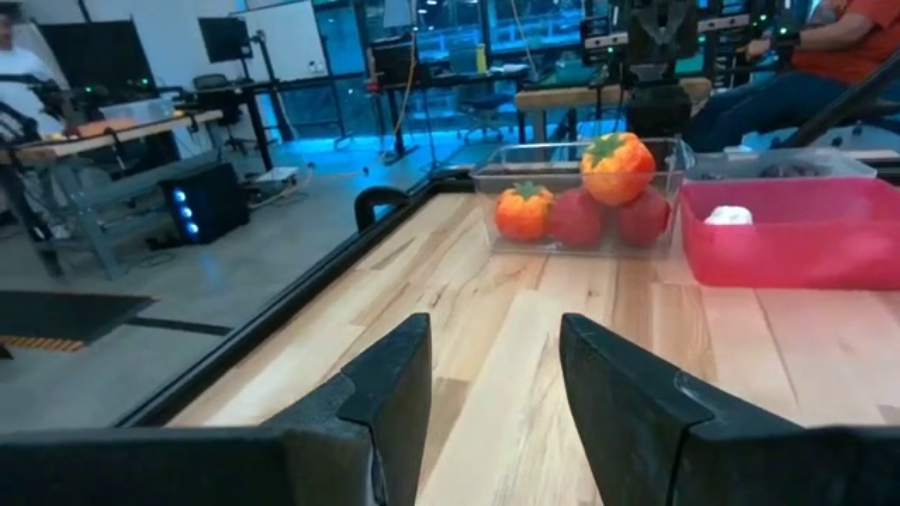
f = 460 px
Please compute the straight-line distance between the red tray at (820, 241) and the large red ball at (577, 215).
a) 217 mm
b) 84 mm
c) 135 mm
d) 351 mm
a
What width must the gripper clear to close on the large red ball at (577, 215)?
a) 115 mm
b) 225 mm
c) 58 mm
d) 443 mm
c
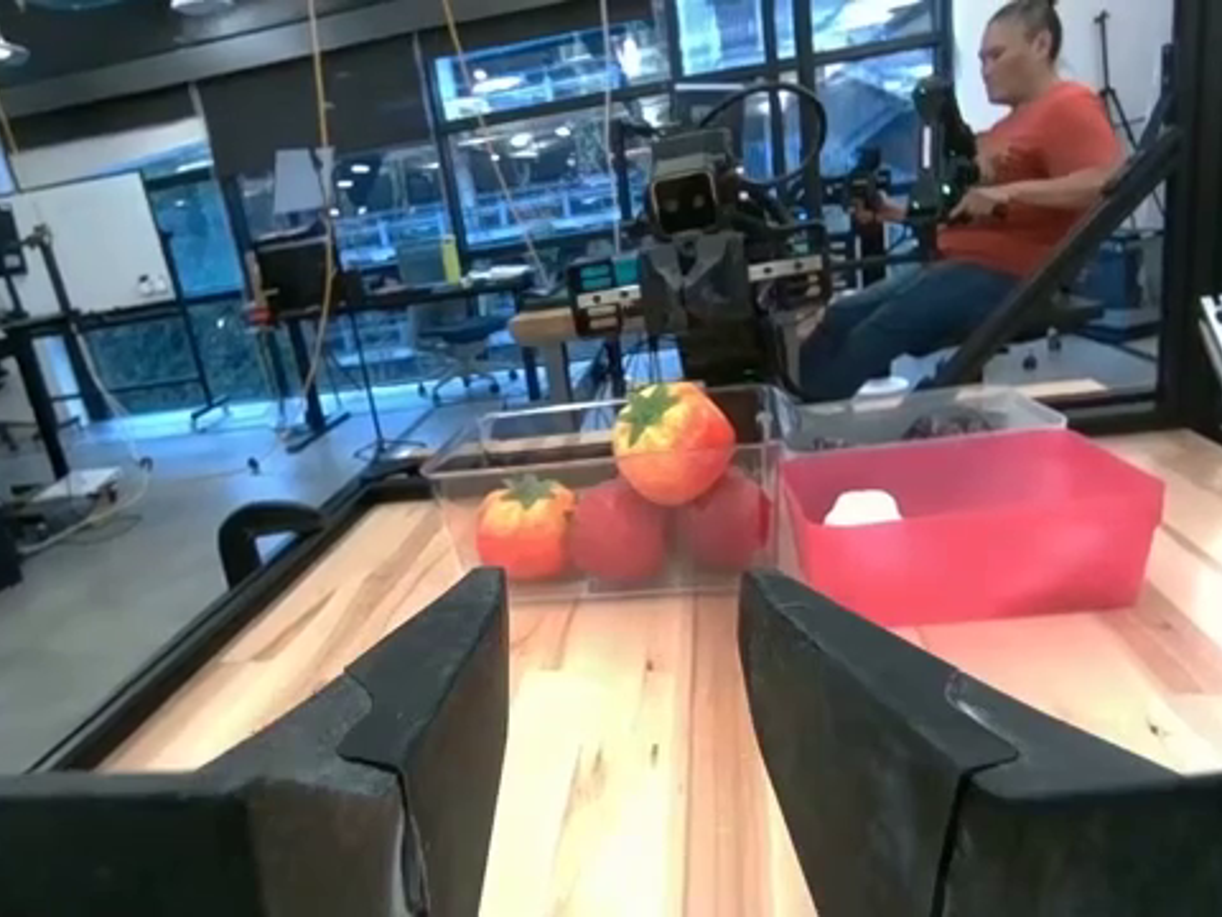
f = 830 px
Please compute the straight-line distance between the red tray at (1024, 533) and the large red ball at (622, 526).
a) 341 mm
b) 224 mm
b
